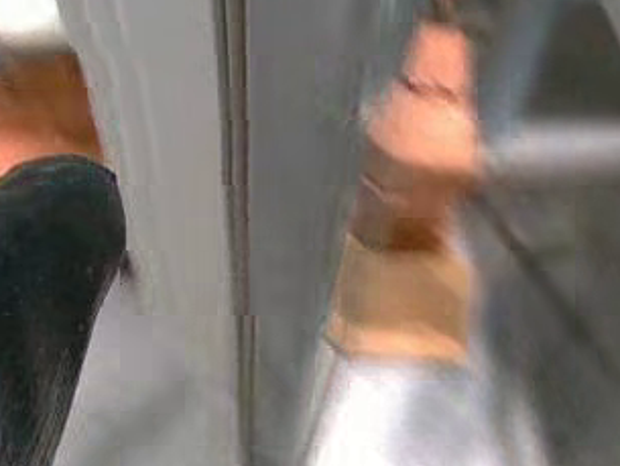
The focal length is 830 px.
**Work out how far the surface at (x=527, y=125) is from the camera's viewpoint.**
The surface at (x=527, y=125) has a depth from the camera of 98.7 centimetres.

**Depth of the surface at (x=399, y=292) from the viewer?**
The camera's distance to the surface at (x=399, y=292) comes out to 85.3 centimetres.

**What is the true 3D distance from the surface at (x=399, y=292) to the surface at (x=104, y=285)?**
The 3D distance between the surface at (x=399, y=292) and the surface at (x=104, y=285) comes to 76.2 centimetres.

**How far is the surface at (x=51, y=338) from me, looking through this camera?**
The z-distance from the camera to the surface at (x=51, y=338) is 8.2 centimetres.

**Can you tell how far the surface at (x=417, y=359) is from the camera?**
Along the camera's viewing axis, the surface at (x=417, y=359) is 87.1 centimetres out.

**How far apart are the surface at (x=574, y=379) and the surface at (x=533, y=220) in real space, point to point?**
Between the surface at (x=574, y=379) and the surface at (x=533, y=220), the distance is 18.5 centimetres.

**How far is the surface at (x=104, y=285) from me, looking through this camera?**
Relative to the camera, the surface at (x=104, y=285) sits at a depth of 10.2 centimetres.

